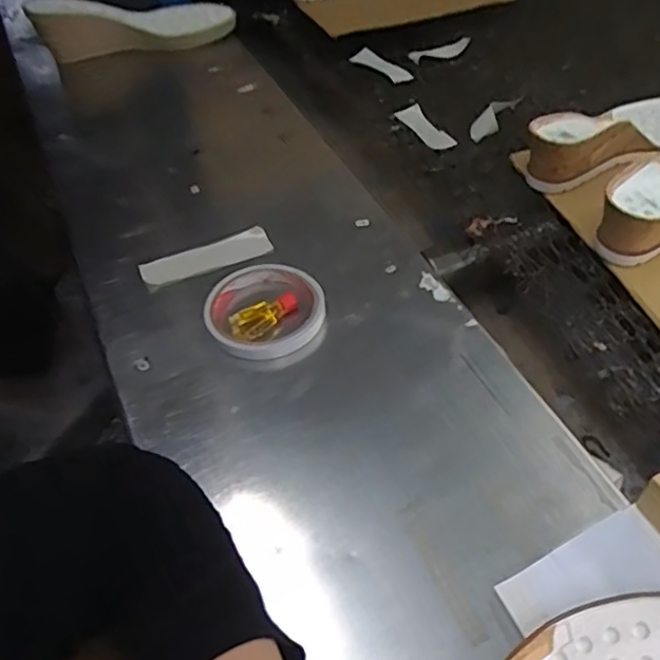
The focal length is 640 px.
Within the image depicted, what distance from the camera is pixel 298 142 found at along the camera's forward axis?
66.2 cm

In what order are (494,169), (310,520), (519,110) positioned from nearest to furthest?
(310,520)
(494,169)
(519,110)

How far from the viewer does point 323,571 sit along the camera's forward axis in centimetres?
36.9

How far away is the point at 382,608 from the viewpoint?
0.352 meters

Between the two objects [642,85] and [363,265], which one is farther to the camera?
[642,85]

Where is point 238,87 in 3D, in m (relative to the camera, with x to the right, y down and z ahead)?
(-0.104, -0.278, 0.752)

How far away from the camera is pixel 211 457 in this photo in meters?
0.424

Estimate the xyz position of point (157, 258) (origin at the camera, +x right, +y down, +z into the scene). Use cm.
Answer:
(-14.6, -6.0, 55.9)

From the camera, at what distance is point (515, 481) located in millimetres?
394

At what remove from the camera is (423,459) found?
40.9cm

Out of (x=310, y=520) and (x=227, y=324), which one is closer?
(x=310, y=520)

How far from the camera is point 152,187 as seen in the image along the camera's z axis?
0.620 metres

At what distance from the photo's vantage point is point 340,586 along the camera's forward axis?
36.3cm

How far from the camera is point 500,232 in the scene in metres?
0.586

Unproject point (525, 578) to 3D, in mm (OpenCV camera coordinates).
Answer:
(109, 139, 342)

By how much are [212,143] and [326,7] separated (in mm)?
348

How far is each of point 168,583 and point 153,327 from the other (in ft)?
0.625

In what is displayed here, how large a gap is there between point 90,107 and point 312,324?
54.2 cm

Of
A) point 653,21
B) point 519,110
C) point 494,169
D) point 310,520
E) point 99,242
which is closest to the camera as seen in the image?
point 310,520

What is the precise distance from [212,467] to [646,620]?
267 mm

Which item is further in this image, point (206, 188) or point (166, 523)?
point (206, 188)

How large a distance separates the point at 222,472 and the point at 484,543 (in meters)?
0.171

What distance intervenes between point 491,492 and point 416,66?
0.634 metres
